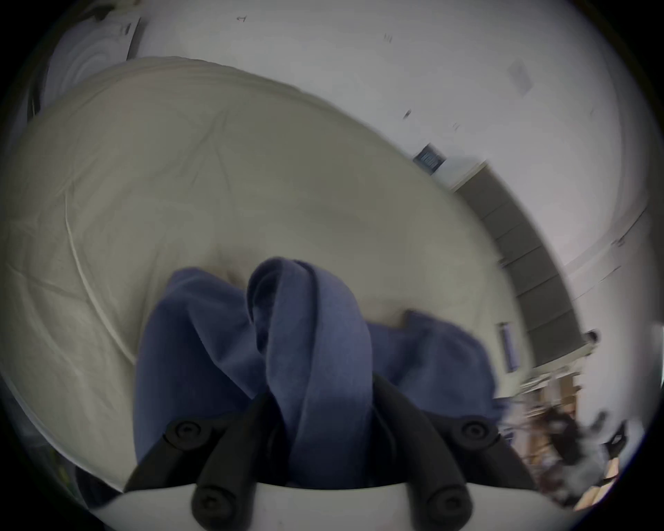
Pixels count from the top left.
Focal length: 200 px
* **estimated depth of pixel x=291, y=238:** 20.3 centimetres
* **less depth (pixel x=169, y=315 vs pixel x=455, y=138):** pixel x=169, y=315
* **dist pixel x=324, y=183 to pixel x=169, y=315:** 26.3 centimetres
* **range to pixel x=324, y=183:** 28.5 centimetres
